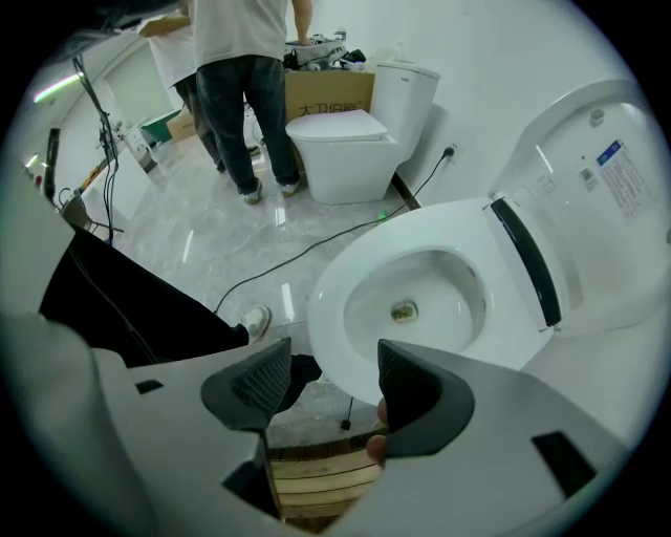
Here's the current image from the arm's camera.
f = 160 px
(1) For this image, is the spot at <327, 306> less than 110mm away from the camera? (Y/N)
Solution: N.
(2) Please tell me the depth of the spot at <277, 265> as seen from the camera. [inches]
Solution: 28.0in.
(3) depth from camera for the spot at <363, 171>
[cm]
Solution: 68.3cm.
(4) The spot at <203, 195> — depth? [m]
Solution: 0.907m.
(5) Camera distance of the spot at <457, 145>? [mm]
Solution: 448mm.
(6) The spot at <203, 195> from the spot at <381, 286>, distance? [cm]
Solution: 134.0cm.
